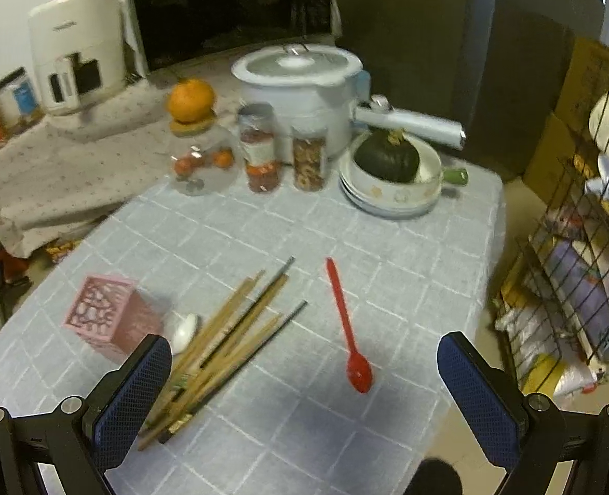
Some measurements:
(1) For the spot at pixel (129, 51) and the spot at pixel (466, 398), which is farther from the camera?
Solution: I'd go with the spot at pixel (129, 51).
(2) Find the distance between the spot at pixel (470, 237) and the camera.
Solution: Roughly 461 mm from the viewpoint.
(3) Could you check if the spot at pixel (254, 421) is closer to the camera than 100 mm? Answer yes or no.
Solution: no
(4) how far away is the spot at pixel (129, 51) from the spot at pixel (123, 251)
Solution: It comes to 505 mm.
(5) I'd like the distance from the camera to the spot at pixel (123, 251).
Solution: It's roughly 466 mm from the lens.
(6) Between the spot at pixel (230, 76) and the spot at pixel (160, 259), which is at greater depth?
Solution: The spot at pixel (230, 76), it's more distant.
